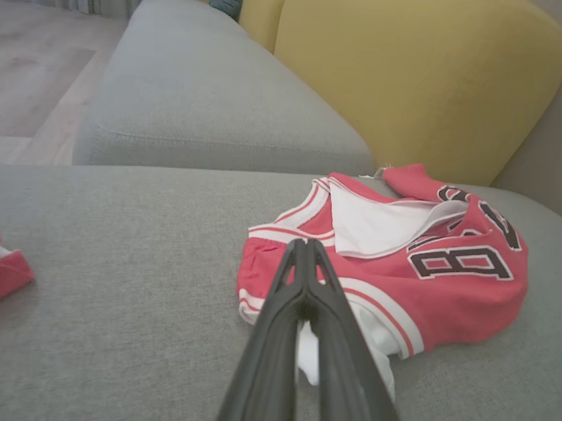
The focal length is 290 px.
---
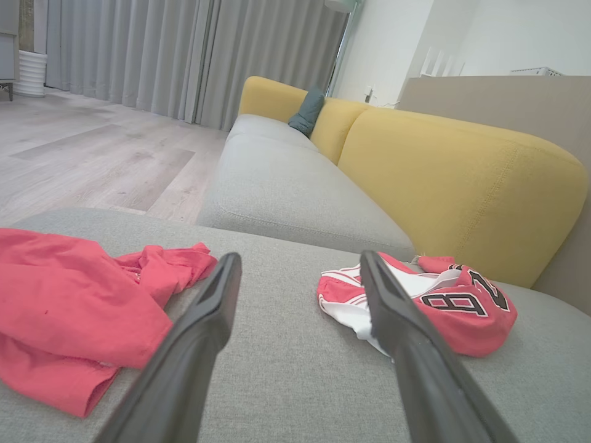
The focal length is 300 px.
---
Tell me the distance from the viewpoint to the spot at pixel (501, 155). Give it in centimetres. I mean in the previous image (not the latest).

62.3 centimeters

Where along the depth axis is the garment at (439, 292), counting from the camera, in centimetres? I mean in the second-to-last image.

17.0 centimeters

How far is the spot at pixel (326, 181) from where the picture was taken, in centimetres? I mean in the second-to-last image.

34.5 centimeters

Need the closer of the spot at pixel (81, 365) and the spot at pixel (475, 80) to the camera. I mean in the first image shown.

the spot at pixel (81, 365)

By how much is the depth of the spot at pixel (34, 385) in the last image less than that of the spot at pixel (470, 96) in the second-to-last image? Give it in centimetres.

31.8 centimeters

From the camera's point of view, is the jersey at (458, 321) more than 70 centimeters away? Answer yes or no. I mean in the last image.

no

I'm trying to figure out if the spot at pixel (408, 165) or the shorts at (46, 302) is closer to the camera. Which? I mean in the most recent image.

the shorts at (46, 302)

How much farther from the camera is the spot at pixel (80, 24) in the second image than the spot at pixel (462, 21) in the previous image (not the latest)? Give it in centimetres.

261.7 centimeters

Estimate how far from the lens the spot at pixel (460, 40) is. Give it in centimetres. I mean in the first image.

49.1 centimeters

